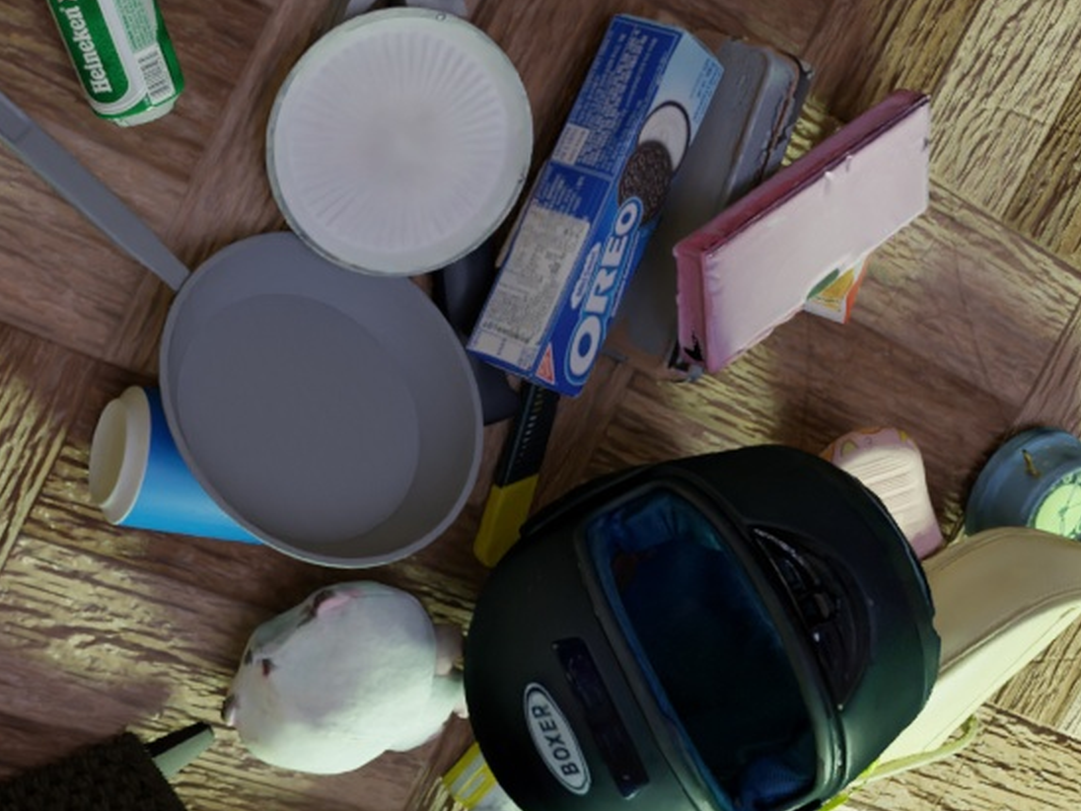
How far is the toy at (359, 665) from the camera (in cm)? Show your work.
Endpoints: (223, 704), (465, 706)
Real size: about 15.3 cm
Apparent size = sqrt((465 - 223)^2 + (706 - 704)^2) = 242 px
Focal length: about 1810 px
Distance = focal length * real size / apparent size = 1810 * 15.3 / 242 = 114.4 cm
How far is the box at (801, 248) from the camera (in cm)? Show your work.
Endpoints: (677, 320), (931, 133)
Real size: about 19.6 cm
Apparent size = sqrt((931 - 677)^2 + (320 - 133)^2) = 315 px
Distance = focal length * real size / apparent size = 1810 * 19.6 / 315 = 112.6 cm
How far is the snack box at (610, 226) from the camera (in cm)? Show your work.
Endpoints: (673, 25), (518, 376)
Real size: about 23.1 cm
Apparent size = sqrt((673 - 518)^2 + (376 - 25)^2) = 384 px
Distance = focal length * real size / apparent size = 1810 * 23.1 / 384 = 108.9 cm
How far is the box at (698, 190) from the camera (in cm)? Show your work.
Endpoints: (769, 47), (651, 368)
Real size: about 21.5 cm
Apparent size = sqrt((769 - 651)^2 + (368 - 47)^2) = 342 px
Distance = focal length * real size / apparent size = 1810 * 21.5 / 342 = 113.8 cm
